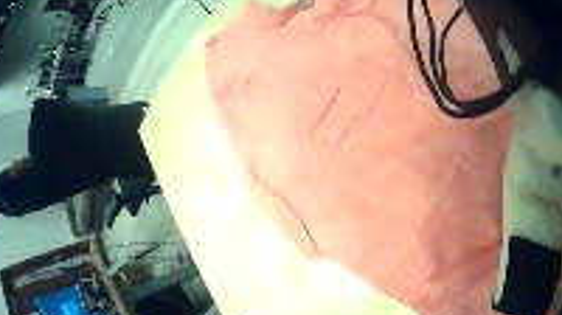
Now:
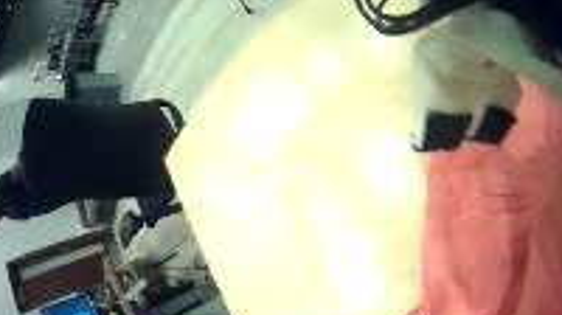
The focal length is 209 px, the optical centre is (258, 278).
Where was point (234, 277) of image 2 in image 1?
[185, 199]
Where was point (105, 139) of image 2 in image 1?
[96, 129]
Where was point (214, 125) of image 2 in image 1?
[171, 97]
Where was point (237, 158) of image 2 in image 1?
[183, 113]
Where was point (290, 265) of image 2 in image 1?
[216, 170]
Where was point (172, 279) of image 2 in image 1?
[159, 277]
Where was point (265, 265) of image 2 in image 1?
[202, 178]
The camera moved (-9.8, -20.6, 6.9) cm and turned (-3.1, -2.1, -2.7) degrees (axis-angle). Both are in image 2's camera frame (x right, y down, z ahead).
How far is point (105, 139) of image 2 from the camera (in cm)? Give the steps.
Match in image 1: (96, 129)
Lens distortion: too large to triangulate
Depth ~ 52.1 cm
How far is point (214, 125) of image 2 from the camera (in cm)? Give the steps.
Match in image 1: (171, 97)
Lens distortion: too large to triangulate
Depth ~ 27.4 cm
